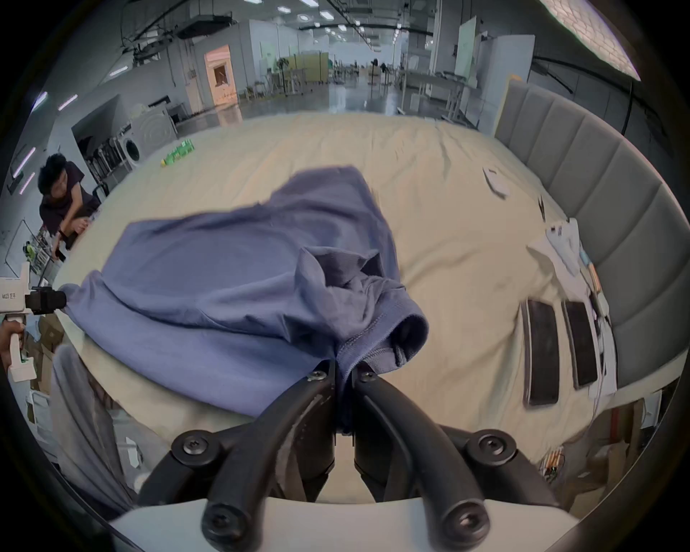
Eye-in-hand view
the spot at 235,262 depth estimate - 24.6 cm
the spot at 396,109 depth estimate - 260.3 cm
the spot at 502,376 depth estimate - 17.5 cm
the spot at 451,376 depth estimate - 18.4 cm
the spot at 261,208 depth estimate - 28.4 cm
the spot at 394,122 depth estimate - 62.3 cm
